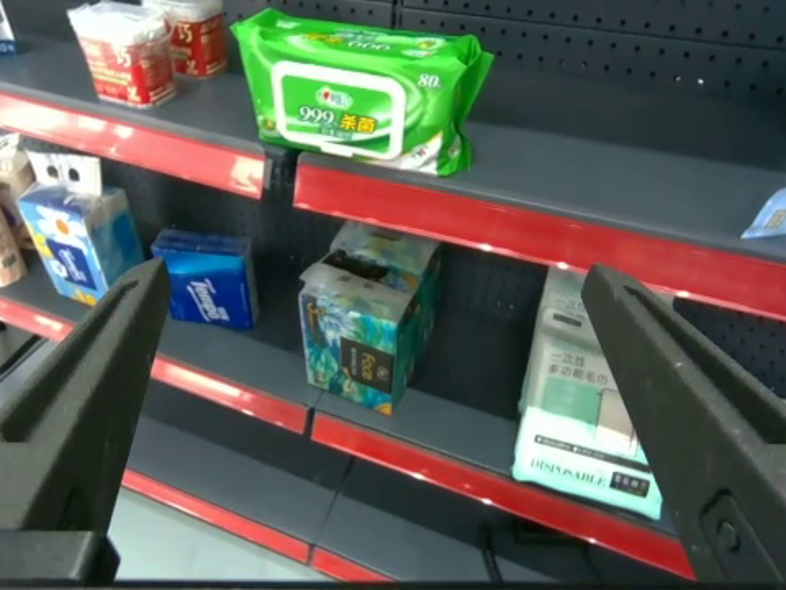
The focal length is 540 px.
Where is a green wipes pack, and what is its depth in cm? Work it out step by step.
Position in the image: (359, 82)
Endpoints: (246, 77), (470, 107)
Apparent size = √((470 - 246)² + (107 - 77)²) = 226 px
Actual size ≈ 19.0 cm
Depth = focal length × actual size / apparent size = 540 × 19.0 / 226 = 45.4 cm
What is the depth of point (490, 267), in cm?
84.6
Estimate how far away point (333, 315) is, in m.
0.67
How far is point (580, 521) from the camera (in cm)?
66.0
